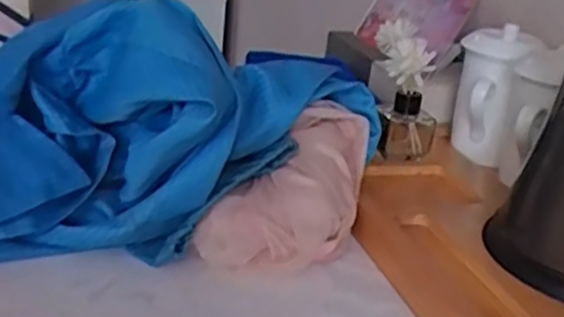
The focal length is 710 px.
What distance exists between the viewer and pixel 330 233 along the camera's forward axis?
0.494 metres

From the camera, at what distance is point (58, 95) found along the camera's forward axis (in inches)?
20.11

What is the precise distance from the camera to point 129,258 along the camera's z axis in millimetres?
481

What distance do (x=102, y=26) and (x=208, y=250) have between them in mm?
175

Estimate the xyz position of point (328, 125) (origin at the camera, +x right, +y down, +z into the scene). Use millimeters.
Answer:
(37, -26, 561)

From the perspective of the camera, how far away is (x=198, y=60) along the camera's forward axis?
44.8 centimetres

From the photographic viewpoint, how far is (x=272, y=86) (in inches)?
21.01

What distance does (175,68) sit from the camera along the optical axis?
0.458 m

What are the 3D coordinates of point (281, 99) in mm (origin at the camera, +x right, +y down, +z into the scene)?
(-1, -45, 538)

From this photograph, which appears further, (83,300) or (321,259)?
(321,259)

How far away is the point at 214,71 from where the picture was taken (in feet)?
1.515

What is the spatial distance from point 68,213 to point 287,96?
0.182 metres

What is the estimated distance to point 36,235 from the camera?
468 millimetres

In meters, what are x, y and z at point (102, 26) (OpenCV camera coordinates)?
(-0.126, -0.093, 0.499)

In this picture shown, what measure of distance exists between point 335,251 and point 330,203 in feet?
0.123

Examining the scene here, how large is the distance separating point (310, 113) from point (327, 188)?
0.248 ft

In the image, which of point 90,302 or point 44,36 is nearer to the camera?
point 90,302

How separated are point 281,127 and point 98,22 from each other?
0.153 m

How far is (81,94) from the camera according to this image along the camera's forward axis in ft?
1.750

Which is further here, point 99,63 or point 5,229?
point 99,63

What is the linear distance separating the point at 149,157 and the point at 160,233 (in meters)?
0.056
